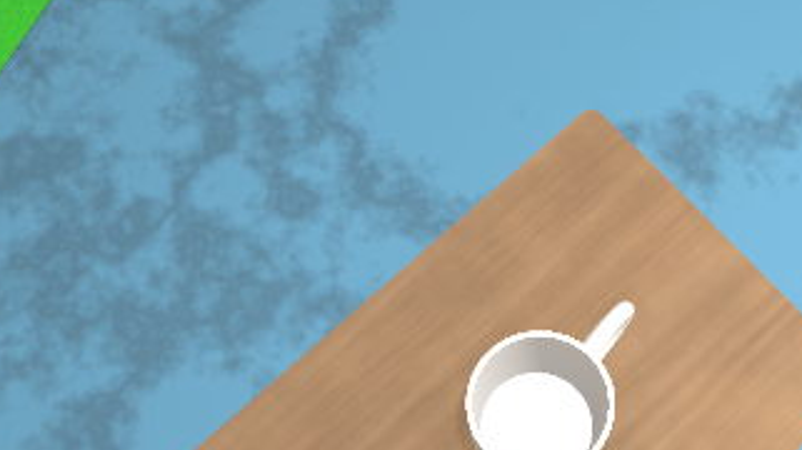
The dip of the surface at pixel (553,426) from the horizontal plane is 0 deg.
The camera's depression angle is 72 deg.
